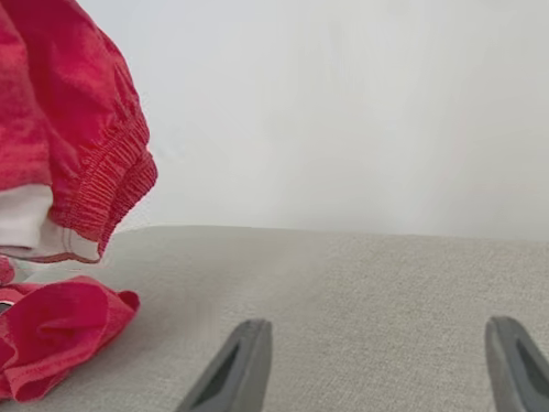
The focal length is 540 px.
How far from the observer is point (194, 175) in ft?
2.468

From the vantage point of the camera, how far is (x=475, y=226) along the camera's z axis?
541 mm

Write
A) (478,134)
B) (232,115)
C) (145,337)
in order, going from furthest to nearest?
(232,115) → (478,134) → (145,337)

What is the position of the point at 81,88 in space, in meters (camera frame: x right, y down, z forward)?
(-0.090, -0.055, 0.292)

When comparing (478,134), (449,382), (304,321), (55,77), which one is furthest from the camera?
(478,134)

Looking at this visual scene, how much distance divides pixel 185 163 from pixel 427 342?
1.742ft

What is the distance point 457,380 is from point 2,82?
0.781ft

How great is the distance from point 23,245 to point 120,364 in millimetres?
113

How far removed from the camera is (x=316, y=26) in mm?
555

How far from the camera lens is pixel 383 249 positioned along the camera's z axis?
0.393 m

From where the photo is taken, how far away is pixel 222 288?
0.399 meters

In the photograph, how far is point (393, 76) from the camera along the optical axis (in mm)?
527

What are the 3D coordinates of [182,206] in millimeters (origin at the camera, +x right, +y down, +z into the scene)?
(-124, 4, 796)

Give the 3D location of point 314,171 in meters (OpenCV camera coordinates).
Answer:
(0.046, -0.039, 0.634)

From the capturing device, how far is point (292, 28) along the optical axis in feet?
1.875

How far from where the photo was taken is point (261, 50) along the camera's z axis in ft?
1.983

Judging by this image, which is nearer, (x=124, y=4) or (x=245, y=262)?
(x=245, y=262)

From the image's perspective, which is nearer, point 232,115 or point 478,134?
point 478,134

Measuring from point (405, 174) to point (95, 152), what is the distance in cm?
35.2

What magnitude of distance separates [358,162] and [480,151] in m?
0.138

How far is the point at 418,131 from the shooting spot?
1.755ft

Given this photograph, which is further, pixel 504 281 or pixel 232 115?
pixel 232 115

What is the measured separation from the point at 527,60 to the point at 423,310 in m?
0.270
